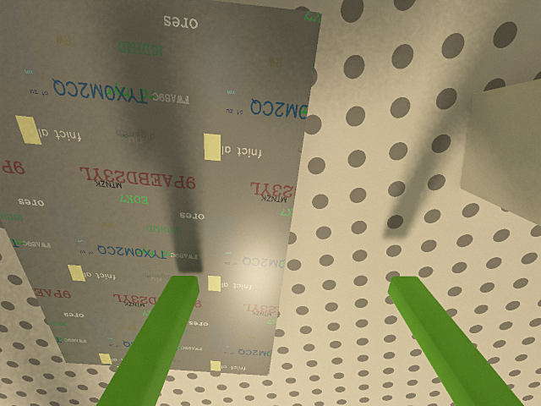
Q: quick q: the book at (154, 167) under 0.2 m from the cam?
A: yes
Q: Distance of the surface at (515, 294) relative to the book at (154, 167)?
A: 0.219 m
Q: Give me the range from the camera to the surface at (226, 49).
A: 0.078 m
